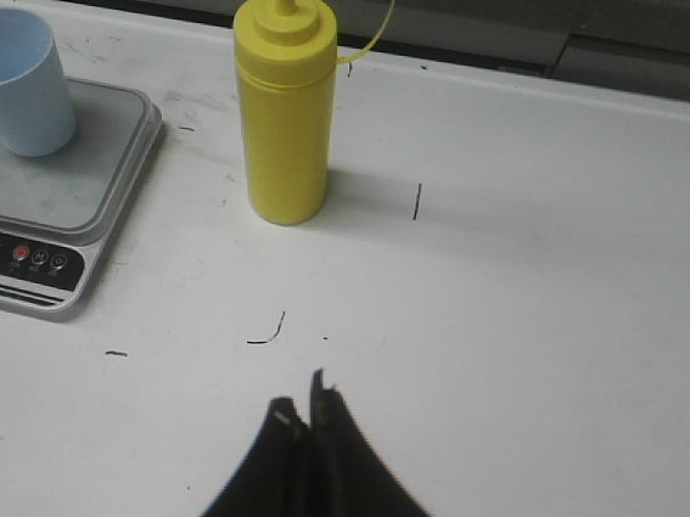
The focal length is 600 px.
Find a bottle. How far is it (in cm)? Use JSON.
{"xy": [285, 37], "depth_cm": 33.1}
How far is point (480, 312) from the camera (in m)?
0.44
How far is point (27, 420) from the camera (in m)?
0.40
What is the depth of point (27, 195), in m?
0.44
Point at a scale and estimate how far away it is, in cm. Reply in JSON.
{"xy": [12, 231], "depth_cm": 44.3}
